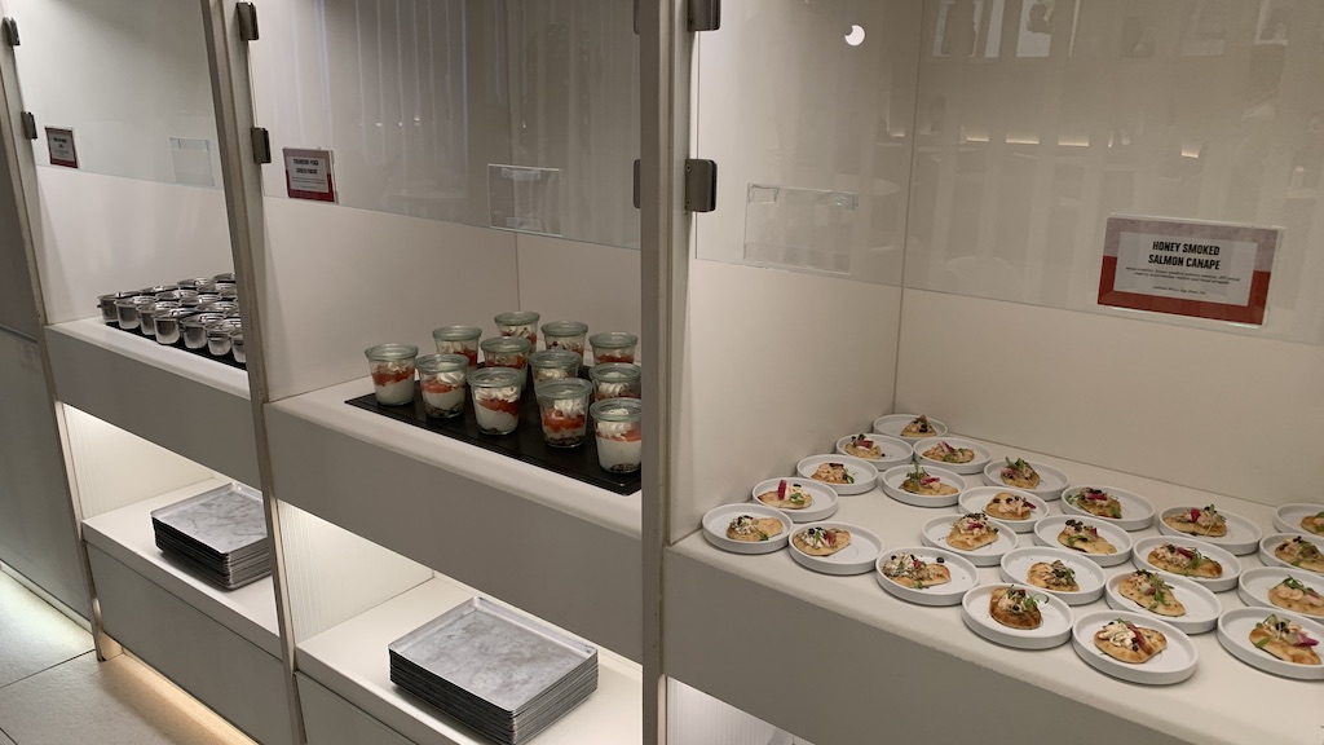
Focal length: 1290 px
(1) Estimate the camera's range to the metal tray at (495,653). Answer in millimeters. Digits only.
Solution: 1902
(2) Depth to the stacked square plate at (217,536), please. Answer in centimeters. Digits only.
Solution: 223.2
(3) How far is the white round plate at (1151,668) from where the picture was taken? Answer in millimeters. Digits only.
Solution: 1249
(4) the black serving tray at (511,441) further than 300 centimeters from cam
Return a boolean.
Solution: False
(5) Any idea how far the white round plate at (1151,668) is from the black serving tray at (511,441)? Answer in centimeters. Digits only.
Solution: 87.0
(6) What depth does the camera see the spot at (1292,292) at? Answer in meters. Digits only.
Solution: 1.205
